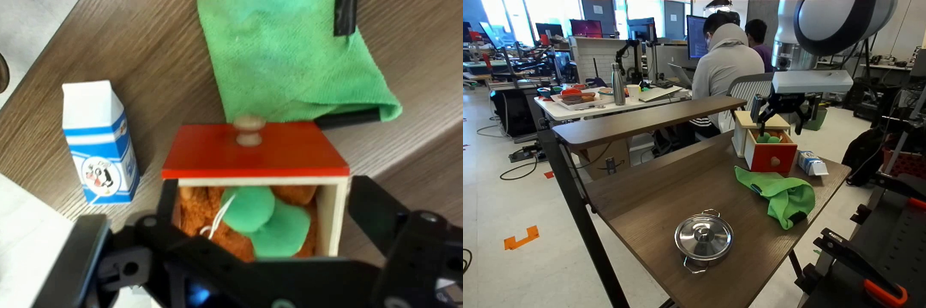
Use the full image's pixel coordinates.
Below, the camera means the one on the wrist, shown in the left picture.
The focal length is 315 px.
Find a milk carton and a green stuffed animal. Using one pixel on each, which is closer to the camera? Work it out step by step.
Milk carton: pixel (103, 147), depth ≈ 24.9 cm
Green stuffed animal: pixel (255, 218), depth ≈ 21.1 cm
Compare the depths: 21.1 < 24.9
Answer: green stuffed animal
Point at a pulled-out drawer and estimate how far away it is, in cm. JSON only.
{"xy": [299, 147], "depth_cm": 21.7}
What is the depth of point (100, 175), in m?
0.261
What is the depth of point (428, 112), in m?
0.258
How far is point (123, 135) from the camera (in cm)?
26.0
